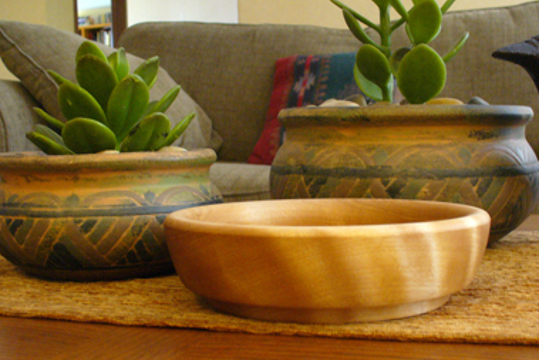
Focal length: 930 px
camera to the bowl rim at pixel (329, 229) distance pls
Approx. 0.481 m
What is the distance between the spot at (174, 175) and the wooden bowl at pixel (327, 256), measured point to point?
Approx. 0.177 m
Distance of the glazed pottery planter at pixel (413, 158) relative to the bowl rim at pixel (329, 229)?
Approx. 0.186 m
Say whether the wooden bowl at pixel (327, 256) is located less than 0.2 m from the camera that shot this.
No
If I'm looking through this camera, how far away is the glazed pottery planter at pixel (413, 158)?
Approx. 0.648 m
